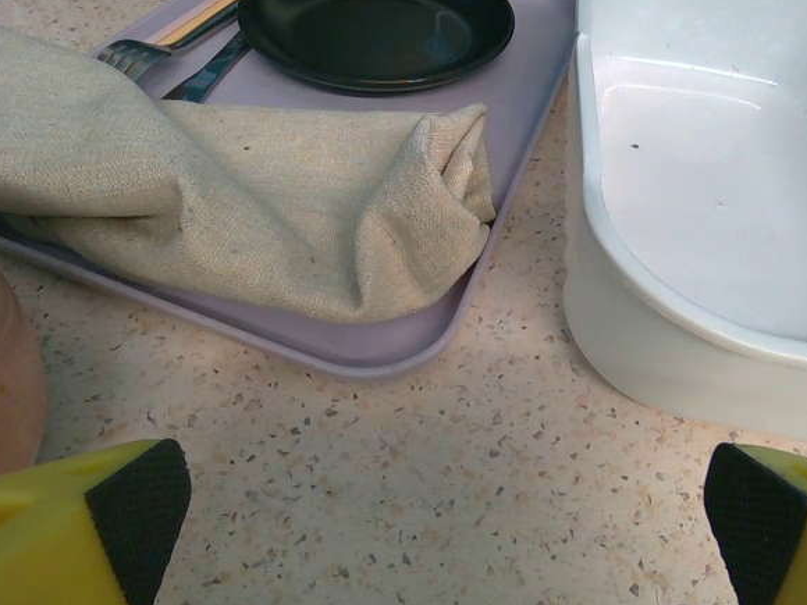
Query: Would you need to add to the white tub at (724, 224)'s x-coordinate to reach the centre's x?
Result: no
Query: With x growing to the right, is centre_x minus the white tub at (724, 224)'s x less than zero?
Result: yes
